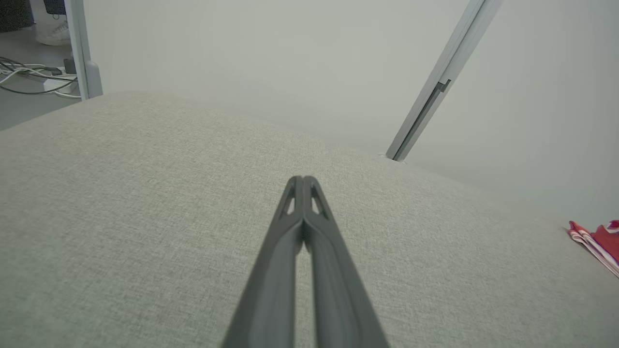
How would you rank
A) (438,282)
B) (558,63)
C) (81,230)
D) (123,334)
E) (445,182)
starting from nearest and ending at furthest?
(123,334) → (81,230) → (438,282) → (445,182) → (558,63)

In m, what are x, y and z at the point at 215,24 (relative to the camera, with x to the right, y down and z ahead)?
(-0.260, -0.391, 0.640)

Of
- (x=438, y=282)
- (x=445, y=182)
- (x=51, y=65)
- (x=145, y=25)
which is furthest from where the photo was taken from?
(x=51, y=65)

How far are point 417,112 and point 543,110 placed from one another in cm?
34.1

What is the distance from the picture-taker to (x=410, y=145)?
0.750 m

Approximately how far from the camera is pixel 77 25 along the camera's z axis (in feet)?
2.335

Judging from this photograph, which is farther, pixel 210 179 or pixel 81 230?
pixel 210 179

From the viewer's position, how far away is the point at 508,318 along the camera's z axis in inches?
8.62

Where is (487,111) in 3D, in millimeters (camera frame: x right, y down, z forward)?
(504, -156, 659)

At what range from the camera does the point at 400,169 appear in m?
0.429

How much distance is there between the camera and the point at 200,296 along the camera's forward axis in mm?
168

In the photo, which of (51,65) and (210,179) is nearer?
(210,179)

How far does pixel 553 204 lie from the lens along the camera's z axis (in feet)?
2.569

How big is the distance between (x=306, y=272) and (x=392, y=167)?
0.293 meters

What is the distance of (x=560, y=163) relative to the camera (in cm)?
70.3

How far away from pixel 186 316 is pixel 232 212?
97 millimetres

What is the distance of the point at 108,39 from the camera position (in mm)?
702

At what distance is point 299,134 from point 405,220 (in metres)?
0.238

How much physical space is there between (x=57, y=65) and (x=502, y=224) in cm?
190.7

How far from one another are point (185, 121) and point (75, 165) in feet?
0.521

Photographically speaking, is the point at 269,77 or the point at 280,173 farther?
the point at 269,77

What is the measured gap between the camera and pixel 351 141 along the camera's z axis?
0.764 metres

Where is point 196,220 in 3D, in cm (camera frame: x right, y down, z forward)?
(-10.5, 5.0, 21.6)
